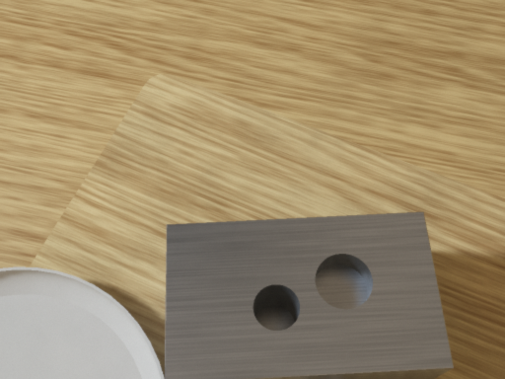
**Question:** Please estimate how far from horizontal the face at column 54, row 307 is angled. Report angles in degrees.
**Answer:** 0 degrees.

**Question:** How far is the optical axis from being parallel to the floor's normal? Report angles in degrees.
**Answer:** 26 degrees.

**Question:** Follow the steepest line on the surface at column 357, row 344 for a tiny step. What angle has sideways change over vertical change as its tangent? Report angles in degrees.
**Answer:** 90 degrees.

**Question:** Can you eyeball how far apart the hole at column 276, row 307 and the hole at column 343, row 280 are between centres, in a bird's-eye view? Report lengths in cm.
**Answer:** 4.2 cm.

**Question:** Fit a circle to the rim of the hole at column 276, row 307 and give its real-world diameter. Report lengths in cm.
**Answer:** 2.7 cm.

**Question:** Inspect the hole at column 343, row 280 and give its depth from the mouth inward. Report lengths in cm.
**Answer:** 1.9 cm.

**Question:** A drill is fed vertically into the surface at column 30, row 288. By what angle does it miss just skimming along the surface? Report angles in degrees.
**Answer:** 61 degrees.

